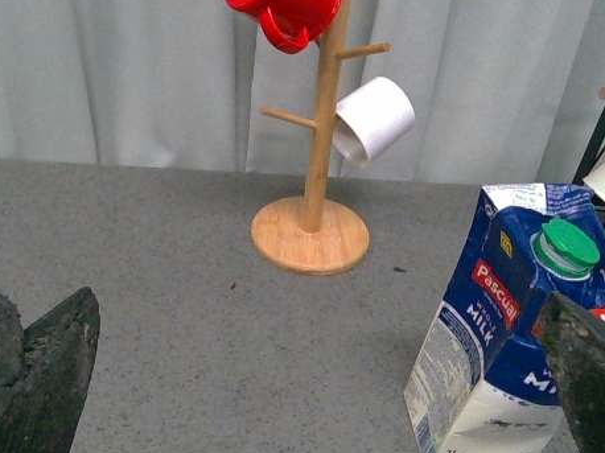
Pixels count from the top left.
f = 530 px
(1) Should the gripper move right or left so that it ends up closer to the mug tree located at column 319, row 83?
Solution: right
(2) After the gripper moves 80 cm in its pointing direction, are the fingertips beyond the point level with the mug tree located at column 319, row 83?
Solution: yes
